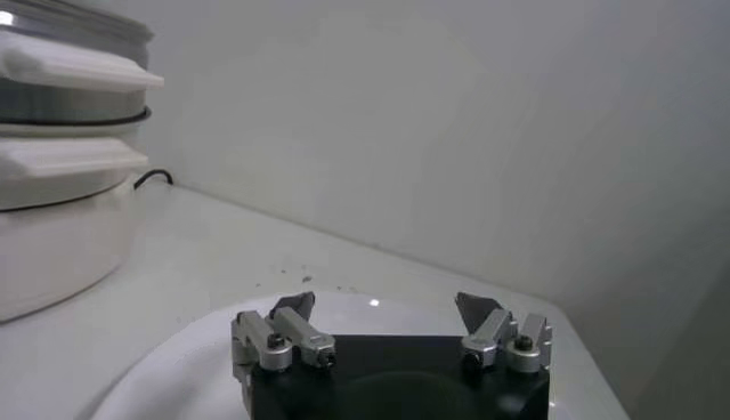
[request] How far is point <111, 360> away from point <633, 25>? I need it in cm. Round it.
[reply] Roughly 62cm.
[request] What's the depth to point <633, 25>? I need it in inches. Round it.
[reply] Roughly 17in.
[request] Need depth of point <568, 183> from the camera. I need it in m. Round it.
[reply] Roughly 0.50m.
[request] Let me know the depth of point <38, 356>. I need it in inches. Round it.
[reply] Roughly 10in.
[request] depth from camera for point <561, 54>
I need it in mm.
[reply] Roughly 459mm.
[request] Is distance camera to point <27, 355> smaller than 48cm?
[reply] Yes.
